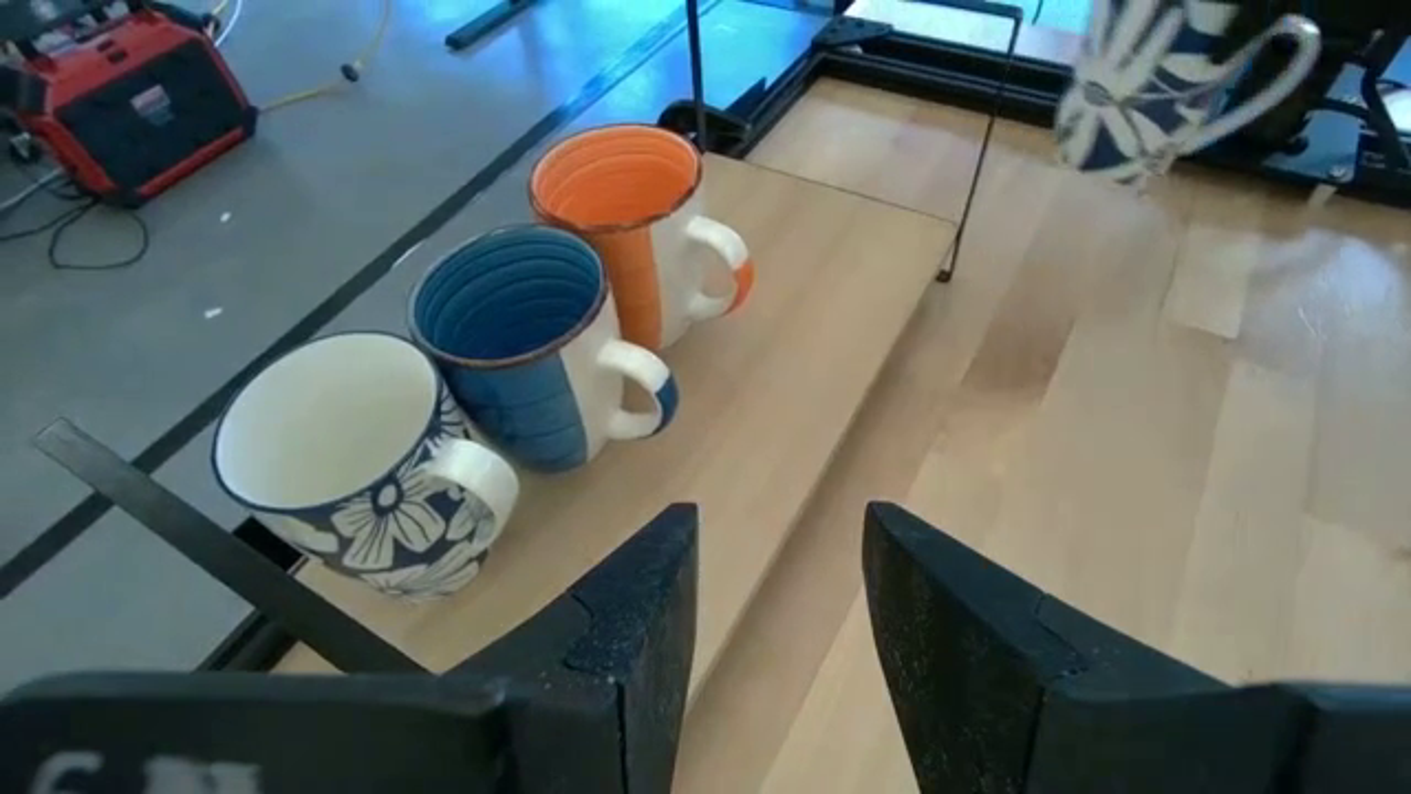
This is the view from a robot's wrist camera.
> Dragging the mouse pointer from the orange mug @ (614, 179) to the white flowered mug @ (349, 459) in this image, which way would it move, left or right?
left
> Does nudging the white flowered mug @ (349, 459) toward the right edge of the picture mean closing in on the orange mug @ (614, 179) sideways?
yes
